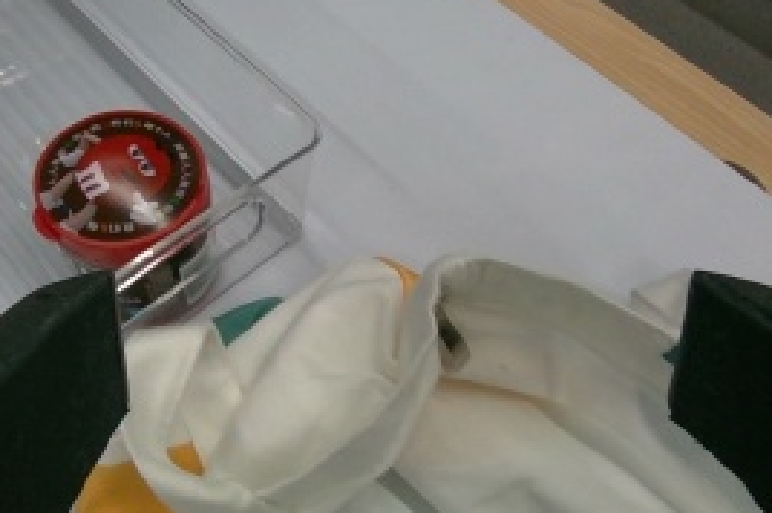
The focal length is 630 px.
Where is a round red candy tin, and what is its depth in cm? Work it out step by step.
Location: (122, 177)
Opposite edges: (40, 233), (189, 134)
Size in the image = sqrt((189 - 40)^2 + (233 - 134)^2) = 179 px
Physical size ≈ 6.7 cm
Depth = focal length * physical size / size in the image = 630 * 6.7 / 179 = 23.6 cm
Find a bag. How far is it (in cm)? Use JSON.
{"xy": [424, 448], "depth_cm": 24.3}
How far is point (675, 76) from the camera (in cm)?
44.9
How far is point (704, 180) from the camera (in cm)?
37.6
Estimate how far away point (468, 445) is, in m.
0.240
